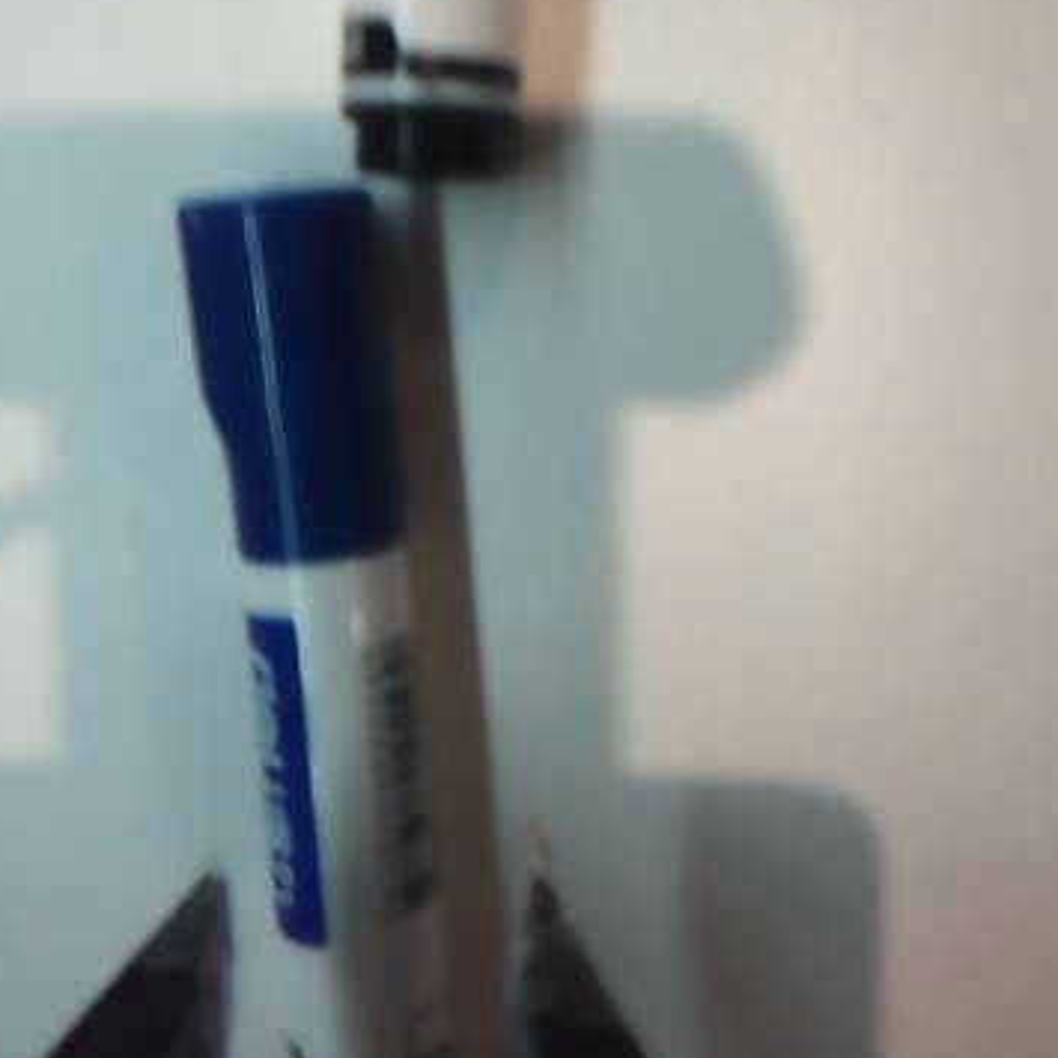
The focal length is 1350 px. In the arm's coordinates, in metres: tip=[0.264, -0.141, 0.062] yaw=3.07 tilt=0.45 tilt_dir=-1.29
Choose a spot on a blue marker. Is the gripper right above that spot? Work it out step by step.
Blue marker: pixel (314, 657)
Spot straight below the gripper: (450, 786)
Error right in the picture ≈ -0.011 m
Error up in the picture ≈ 0.012 m
Picture right, in the arm's axes = (cos(yaw), sin(yaw)) = (cos(3.07), sin(3.07)) = (-0.997, 0.072)
Picture up, in the arm's axes = (-sin(yaw), cos(yaw)) = (-0.072, -0.997)
Move = error right × picture right + error up × picture up = -0.011 × (-0.997, 0.072) + 0.012 × (-0.072, -0.997) = (0.010, -0.013) m
Target = tip + move = (0.264, -0.141) + (0.010, -0.013) = (0.274, -0.154) m
Distance to move = √(0.010² + (-0.013)²) = 0.016 m
Lined up (within 0.02 m)? 0.016 < 0.02, so yes
